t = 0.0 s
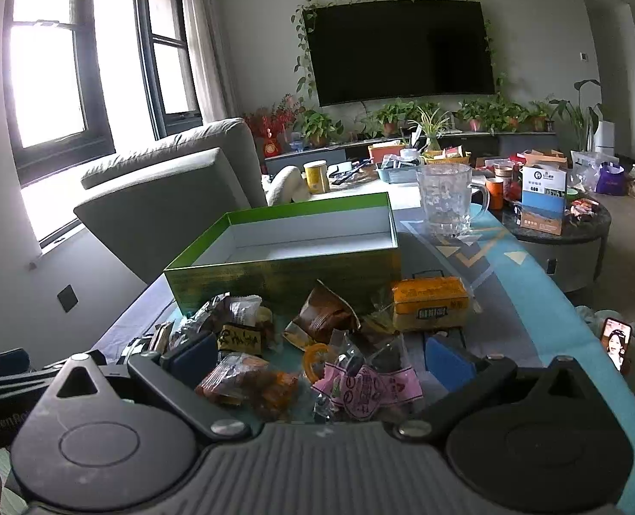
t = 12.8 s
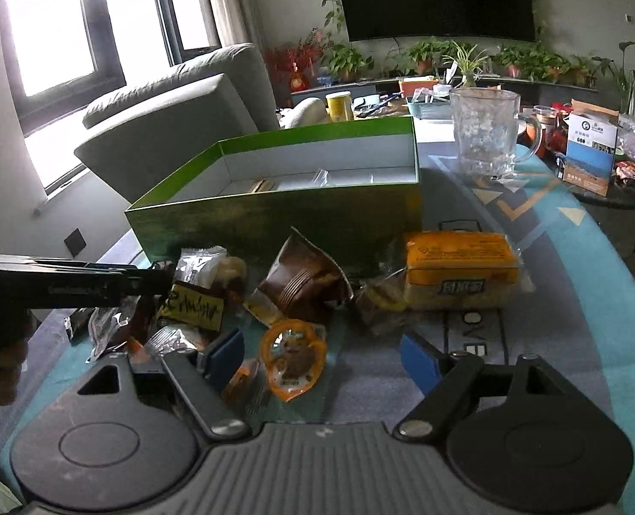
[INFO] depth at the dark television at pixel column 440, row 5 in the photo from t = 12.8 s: 176.0 centimeters.
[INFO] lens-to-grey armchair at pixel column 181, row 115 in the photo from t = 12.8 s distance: 62.0 centimeters.
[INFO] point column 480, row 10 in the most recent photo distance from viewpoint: 169.2 centimeters.
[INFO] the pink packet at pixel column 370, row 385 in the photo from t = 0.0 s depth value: 20.5 centimeters.
